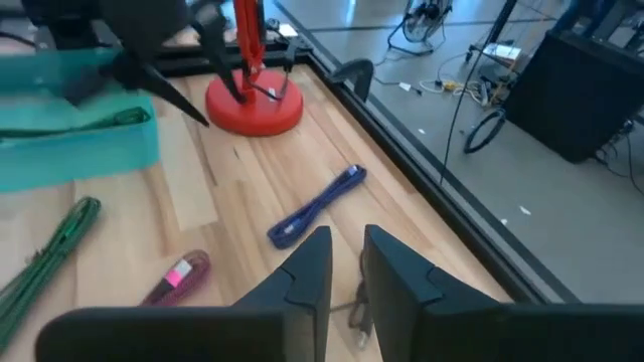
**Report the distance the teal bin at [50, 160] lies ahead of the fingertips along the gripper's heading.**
It's 9.0 inches.

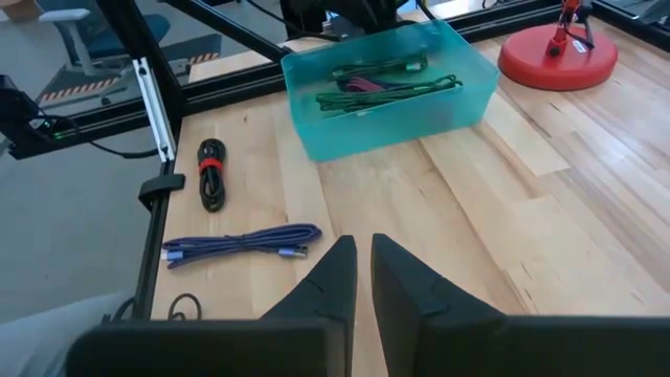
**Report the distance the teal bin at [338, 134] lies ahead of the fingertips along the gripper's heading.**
It's 12.3 inches.

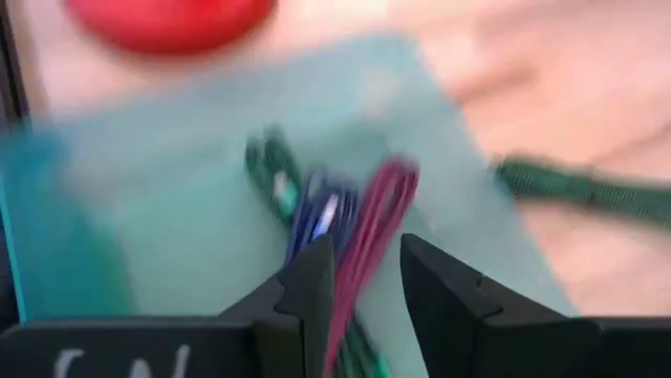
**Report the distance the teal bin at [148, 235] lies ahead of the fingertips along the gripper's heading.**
It's 3.0 inches.

